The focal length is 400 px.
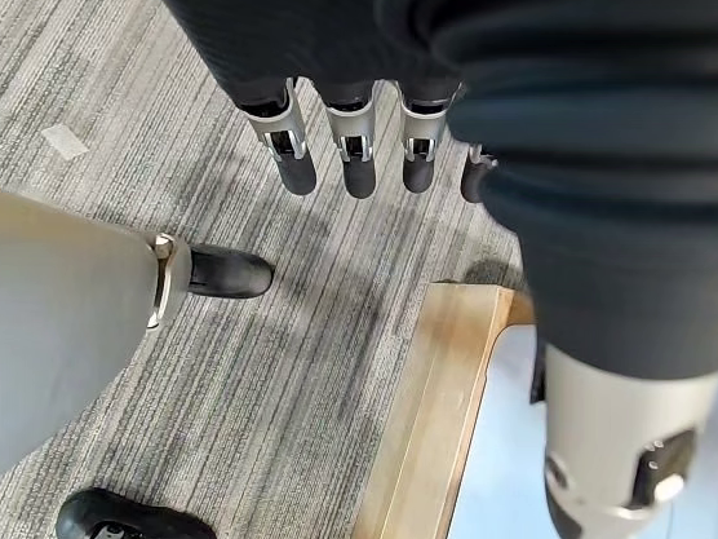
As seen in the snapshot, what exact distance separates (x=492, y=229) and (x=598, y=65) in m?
0.686

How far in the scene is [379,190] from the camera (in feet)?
2.130

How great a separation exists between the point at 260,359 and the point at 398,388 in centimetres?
21.4

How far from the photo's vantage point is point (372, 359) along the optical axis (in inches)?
24.50

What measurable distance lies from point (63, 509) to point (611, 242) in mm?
655

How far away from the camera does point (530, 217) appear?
0.200 ft

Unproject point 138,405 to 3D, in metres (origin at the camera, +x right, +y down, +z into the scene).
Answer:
(-0.284, 0.177, 0.540)

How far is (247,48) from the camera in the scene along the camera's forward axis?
0.083 meters

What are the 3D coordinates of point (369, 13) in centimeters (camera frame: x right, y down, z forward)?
(0.2, -4.2, 6.7)

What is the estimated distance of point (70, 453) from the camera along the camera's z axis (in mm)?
520

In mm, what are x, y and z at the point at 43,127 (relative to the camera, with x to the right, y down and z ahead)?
(-406, -183, 551)

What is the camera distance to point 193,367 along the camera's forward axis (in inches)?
22.00

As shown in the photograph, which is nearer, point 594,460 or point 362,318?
point 594,460

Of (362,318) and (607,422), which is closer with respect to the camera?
(607,422)

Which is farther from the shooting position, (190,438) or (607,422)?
(190,438)

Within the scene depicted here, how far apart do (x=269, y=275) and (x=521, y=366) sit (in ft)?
1.157

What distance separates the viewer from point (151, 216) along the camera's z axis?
564mm

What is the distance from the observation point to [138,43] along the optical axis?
0.587 metres

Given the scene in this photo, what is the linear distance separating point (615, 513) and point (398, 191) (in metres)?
0.610

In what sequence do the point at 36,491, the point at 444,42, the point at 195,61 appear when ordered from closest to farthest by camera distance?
the point at 444,42, the point at 36,491, the point at 195,61

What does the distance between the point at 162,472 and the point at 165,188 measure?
1.238 feet

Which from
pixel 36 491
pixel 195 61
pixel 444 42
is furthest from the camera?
pixel 195 61

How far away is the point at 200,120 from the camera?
59.1 centimetres
